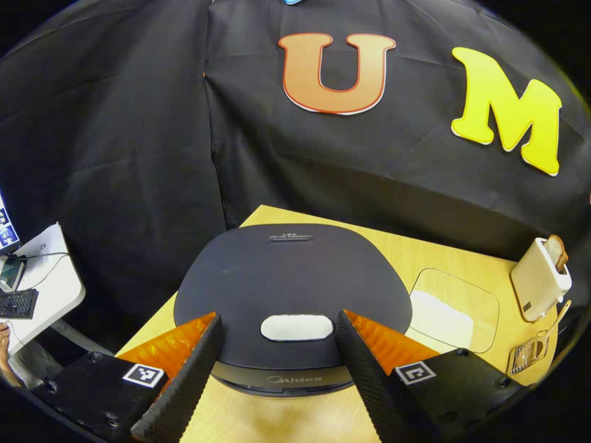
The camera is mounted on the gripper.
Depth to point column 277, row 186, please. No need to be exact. roughly 71 cm
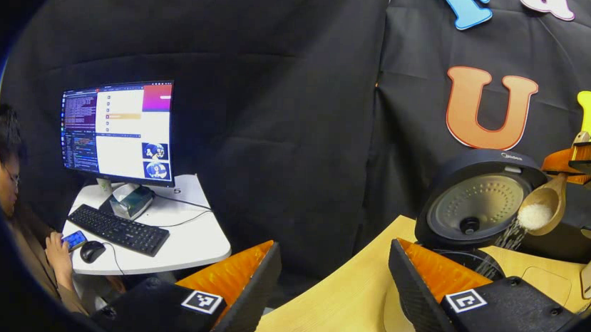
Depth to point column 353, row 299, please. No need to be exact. roughly 40 cm
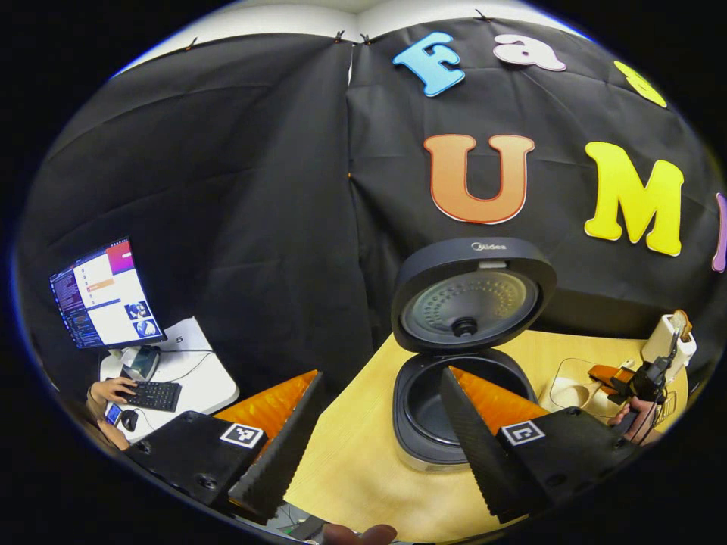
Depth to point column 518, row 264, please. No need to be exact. roughly 21 cm
